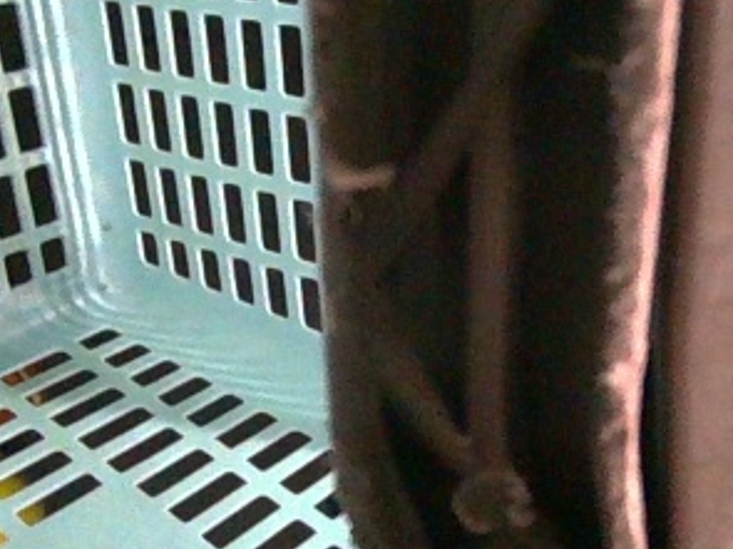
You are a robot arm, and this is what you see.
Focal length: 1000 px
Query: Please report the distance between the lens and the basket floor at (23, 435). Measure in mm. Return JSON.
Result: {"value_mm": 334}
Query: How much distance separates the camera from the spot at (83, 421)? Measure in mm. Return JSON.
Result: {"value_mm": 338}
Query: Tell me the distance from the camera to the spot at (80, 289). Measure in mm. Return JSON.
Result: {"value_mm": 386}
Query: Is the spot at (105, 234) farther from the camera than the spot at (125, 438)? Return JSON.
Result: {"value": true}
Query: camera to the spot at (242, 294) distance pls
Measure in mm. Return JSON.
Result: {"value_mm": 363}
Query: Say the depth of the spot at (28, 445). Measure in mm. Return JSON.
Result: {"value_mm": 330}
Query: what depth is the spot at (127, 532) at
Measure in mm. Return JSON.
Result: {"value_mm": 293}
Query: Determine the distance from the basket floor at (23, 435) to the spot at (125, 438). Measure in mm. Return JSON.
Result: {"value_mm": 33}
